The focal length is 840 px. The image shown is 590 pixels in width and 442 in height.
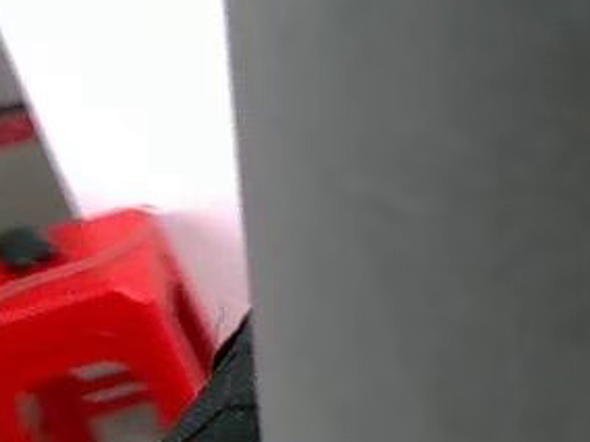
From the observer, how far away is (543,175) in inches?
1.61

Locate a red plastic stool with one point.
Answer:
(82,393)

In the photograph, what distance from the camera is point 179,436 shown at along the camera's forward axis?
7.8cm

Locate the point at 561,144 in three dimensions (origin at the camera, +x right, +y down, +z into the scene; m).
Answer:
(0.013, -0.004, 0.040)

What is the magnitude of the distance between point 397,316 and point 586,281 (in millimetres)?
11

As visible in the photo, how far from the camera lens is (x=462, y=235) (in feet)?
0.143

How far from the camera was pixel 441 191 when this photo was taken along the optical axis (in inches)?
1.70

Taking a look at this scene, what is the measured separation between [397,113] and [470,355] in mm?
15

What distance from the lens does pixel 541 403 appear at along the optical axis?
1.84 inches

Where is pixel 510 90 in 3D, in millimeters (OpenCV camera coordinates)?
(11, -6, 40)

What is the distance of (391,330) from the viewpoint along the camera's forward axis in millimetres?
48

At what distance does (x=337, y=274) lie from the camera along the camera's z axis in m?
0.049

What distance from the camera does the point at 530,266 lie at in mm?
43
